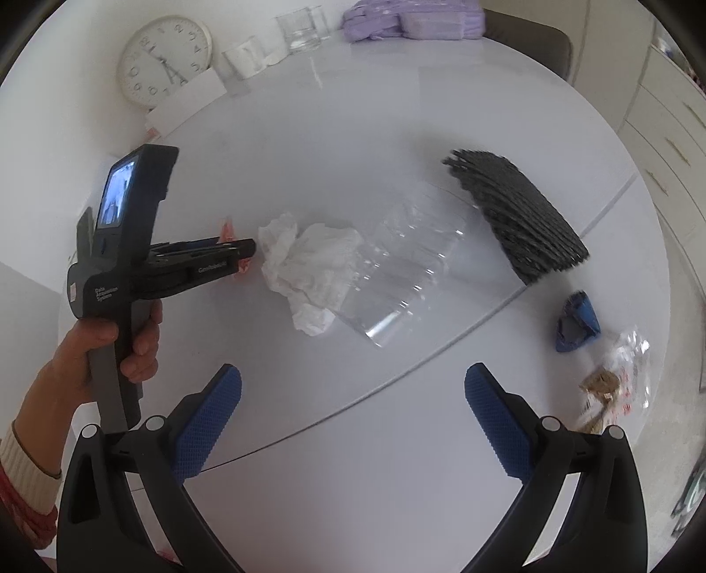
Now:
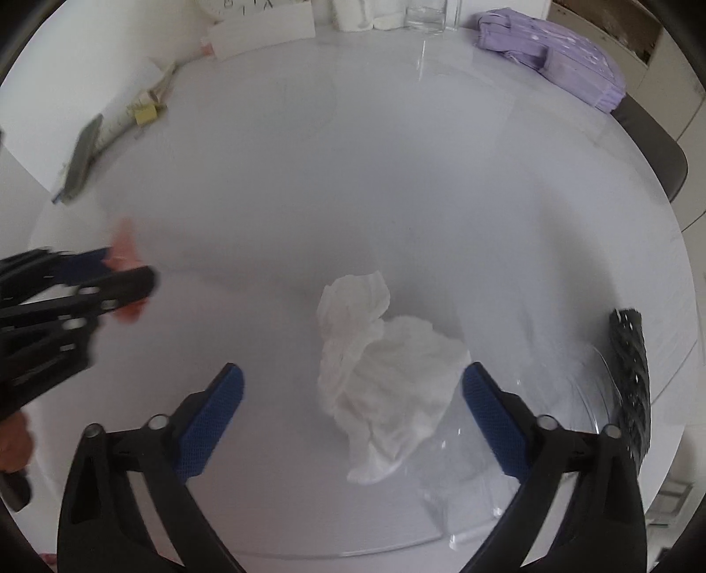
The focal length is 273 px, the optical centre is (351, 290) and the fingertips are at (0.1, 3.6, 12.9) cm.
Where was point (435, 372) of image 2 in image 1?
[331, 245]
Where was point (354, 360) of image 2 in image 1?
[283, 258]
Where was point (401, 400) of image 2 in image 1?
[313, 266]
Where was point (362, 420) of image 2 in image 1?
[298, 291]
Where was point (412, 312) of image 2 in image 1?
[315, 223]
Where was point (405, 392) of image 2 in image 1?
[314, 261]
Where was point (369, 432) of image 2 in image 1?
[305, 297]
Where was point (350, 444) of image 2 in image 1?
[289, 301]
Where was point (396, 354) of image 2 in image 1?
[305, 245]
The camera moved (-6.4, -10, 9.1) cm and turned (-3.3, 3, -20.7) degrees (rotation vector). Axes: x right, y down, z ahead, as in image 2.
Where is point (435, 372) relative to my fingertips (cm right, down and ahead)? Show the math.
Match in image 1: (331, 245)
Lens distortion: small
Without the rotation = (331, 245) rotated by (3.3, -3, 20.7) degrees = (337, 222)
Shift in y = 222 − 372 = -150 px
Pixels from centre = 222 − 290 = -68 px
Depth = (focal length × move down − pixels from centre × move ahead) ÷ shift = (273 × (-10) − (-68) × 9.1) ÷ (-150) = (-2730 − (-618.8)) ÷ (-150) = -2111.2 ÷ (-150) = 14.1 cm
Right of the camera ≈ 4.6 cm
Down from the camera ≈ 4.5 cm
From the fingertips = (right, down, depth) − fingertips = (4.6, 4.5, 14.1) − (0.1, 3.6, 12.9) = (4.5, 0.9, 1.2) cm
If I closed now, would that point be between the fingertips? maybe
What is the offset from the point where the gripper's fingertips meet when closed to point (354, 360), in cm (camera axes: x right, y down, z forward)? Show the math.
Match in image 1: (283, 258)
Lens distortion: small
Without the rotation = (283, 258) rotated by (3.3, -3, 20.7) degrees = (286, 217)
Shift in y = 217 − 360 = -143 px
Pixels from centre = 217 − 290 = -73 px
Depth = (focal length × move down − pixels from centre × move ahead) ÷ shift = (273 × (-10) − (-73) × 9.1) ÷ (-143) = (-2730 − (-664.3)) ÷ (-143) = -2065.7 ÷ (-143) = 14.4 cm
Right of the camera = (x − centre x) × depth ÷ focal length = (354 − 351) × 14.4 ÷ 273 = 0.2 cm
Down from the camera = (y − centre y) × depth ÷ focal length = (360 − 290) × 14.4 ÷ 273 = 3.7 cm
From the fingertips = (right, down, depth) − fingertips = (0.2, 3.7, 14.4) − (0.1, 3.6, 12.9) = (0.1, 0.1, 1.5) cm
If I closed now, would that point be between the fingertips? maybe
